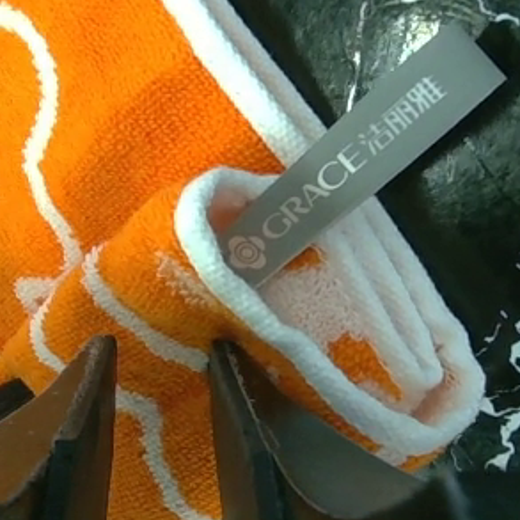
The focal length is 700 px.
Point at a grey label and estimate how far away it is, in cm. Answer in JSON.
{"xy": [361, 149], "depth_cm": 11.6}
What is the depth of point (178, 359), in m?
0.14
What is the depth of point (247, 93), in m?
0.13
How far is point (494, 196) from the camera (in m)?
0.12
